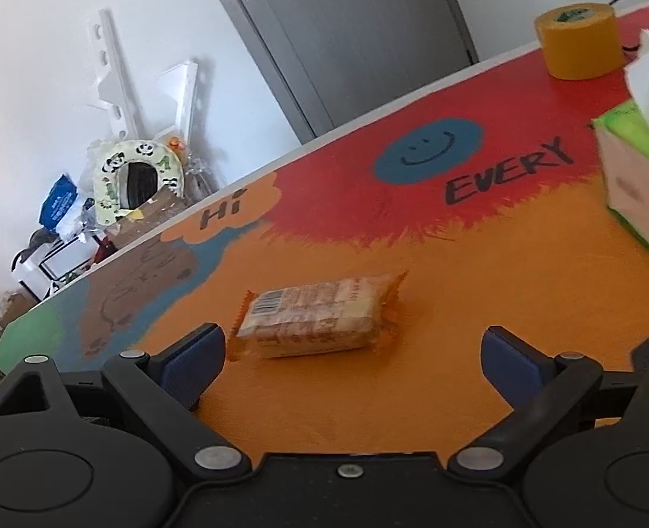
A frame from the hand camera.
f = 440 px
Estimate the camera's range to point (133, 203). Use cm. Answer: That's 161.8 centimetres.
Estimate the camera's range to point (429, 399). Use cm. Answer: That's 18.6 centimetres.
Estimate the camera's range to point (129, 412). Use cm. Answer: That's 7.5 centimetres.
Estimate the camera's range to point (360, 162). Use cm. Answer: That's 37.6 centimetres.
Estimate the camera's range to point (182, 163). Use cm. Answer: That's 158.2 centimetres.
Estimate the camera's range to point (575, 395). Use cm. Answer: That's 7.2 centimetres.
